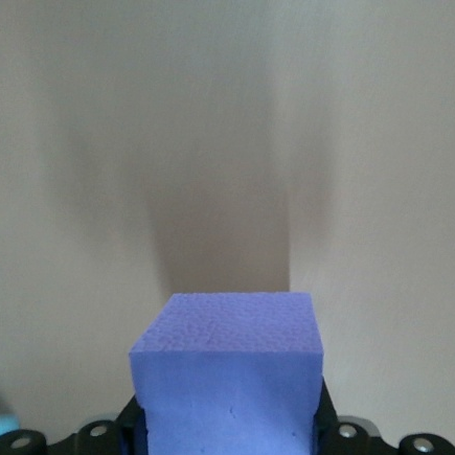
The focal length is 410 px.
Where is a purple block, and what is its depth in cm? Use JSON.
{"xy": [228, 363], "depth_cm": 11.9}
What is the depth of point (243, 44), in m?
0.20
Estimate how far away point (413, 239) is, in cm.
21.7
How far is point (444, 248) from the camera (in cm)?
21.8
